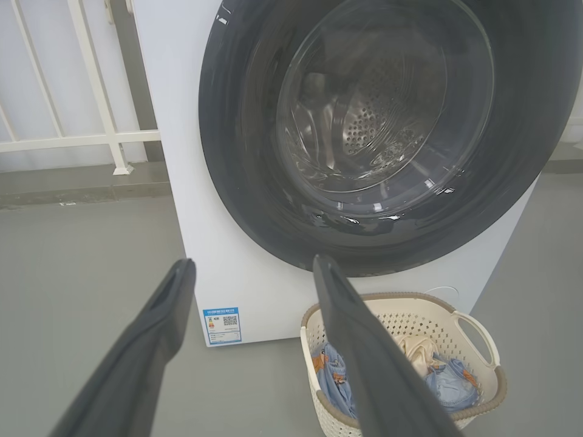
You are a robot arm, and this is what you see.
> Range to pixel x=304, y=145?
about 43.2 cm
> From where the camera is, is pixel x=396, y=85 the more distant one compared to pixel x=235, y=57? Return a boolean.
true
> Can you see whether pixel x=36, y=187 or pixel x=540, y=299 is farther from the camera?
pixel x=36, y=187
> From this vantage point, how far off is pixel x=34, y=360?
about 53.8 cm
> Depth reading at pixel x=393, y=177?
about 49.4 cm
> Q: distance between pixel x=304, y=145 and pixel x=36, y=187?
about 106.3 cm
